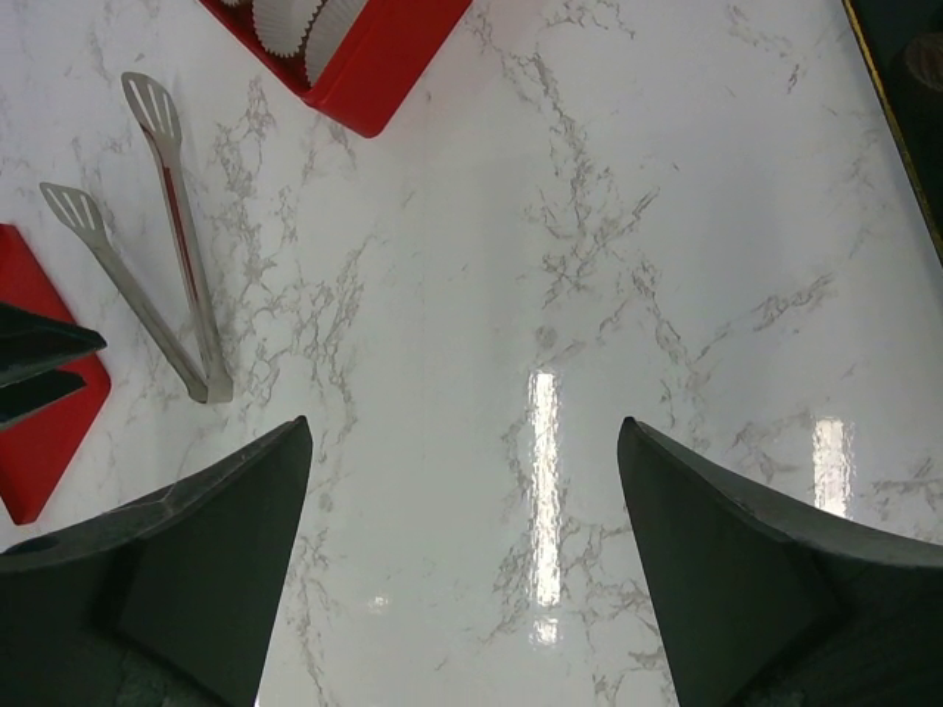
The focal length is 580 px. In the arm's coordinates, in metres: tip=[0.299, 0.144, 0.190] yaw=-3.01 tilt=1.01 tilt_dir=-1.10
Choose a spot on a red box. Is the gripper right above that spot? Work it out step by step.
Red box: pixel (398, 36)
Where the gripper would land: (620, 409)
Gap right in the image: about -0.112 m
Gap up in the image: about 0.217 m
Image right, in the arm's axes = (cos(yaw), sin(yaw)) = (cos(-3.01), sin(-3.01)) = (-0.991, -0.131)
Image up, in the arm's axes = (-sin(yaw), cos(yaw)) = (0.131, -0.991)
Move = gap right * image right + gap up * image up = -0.112 * (-0.991, -0.131) + 0.217 * (0.131, -0.991) = (0.139, -0.200) m
Goal = tip + move = (0.299, 0.144) + (0.139, -0.200) = (0.438, -0.056) m
Distance to move = sqrt(0.139^2 + (-0.200)^2) = 0.244 m
Lined up (within 0.02 m)? 0.244 >= 0.02, so no
